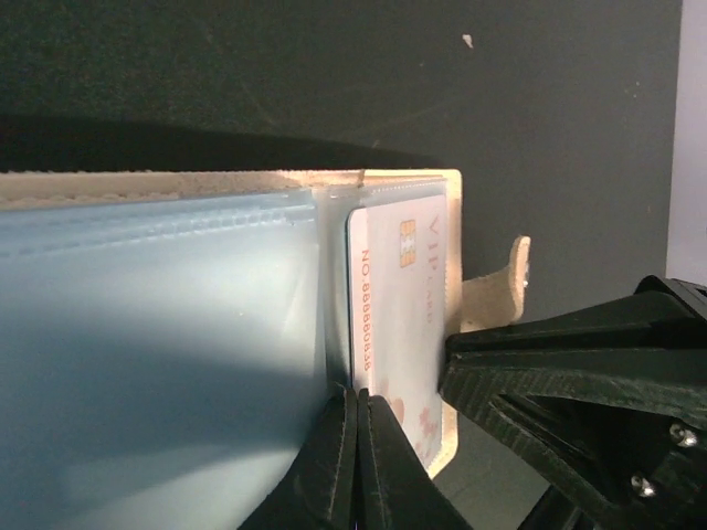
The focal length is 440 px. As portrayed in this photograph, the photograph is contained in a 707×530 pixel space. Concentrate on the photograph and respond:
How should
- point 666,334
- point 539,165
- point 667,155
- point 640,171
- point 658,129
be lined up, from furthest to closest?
point 667,155 → point 658,129 → point 640,171 → point 539,165 → point 666,334

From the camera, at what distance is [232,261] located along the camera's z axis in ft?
0.249

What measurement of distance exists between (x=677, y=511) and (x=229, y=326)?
134 millimetres

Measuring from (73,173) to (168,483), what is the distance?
5.2 centimetres

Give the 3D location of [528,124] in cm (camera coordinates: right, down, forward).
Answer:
(7.9, -6.5, 19.5)

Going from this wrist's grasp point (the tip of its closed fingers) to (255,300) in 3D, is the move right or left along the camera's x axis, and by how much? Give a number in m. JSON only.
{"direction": "left", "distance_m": 0.019}

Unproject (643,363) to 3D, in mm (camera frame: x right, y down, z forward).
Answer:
(79, 26, 117)

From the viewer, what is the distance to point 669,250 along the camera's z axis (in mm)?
581

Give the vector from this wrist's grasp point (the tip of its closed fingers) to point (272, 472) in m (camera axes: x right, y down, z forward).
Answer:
(-0.017, 0.007, -0.010)

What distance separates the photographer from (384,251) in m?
0.103

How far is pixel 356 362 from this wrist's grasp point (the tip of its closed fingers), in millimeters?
12

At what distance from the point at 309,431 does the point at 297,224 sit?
0.144ft

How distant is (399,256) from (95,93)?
7.0 cm

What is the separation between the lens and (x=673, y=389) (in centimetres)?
11.0

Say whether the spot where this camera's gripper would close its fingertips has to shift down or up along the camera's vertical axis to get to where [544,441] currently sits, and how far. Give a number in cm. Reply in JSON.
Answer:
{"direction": "down", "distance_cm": 2.0}

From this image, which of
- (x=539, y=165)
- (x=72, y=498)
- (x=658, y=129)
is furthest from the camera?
(x=658, y=129)

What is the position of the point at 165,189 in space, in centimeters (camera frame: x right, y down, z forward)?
(-3.4, -1.4, 7.8)

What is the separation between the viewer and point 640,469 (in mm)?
127

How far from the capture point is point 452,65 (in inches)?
5.75

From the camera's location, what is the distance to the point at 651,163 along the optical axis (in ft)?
1.351

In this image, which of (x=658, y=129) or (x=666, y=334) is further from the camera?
(x=658, y=129)

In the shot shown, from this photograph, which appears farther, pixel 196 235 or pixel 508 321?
pixel 508 321

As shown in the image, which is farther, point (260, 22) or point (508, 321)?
point (508, 321)

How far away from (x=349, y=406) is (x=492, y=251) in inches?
4.53

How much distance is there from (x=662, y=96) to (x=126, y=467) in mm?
542

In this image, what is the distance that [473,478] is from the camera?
0.588ft

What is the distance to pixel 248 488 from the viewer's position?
0.083 metres
